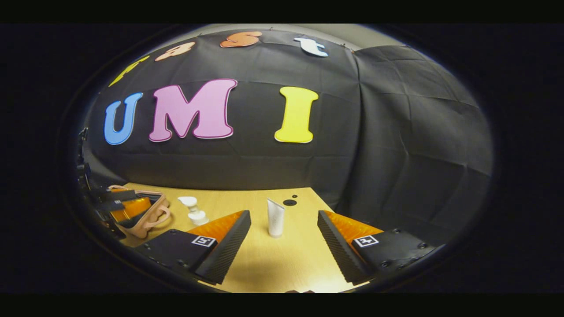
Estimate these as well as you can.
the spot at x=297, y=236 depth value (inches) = 13.7
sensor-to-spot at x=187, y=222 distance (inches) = 13.6
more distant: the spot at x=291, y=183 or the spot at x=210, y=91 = spot at x=291, y=183
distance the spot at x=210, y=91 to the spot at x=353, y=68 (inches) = 30.8
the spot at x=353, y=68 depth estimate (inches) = 22.1
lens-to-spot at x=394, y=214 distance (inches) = 19.1
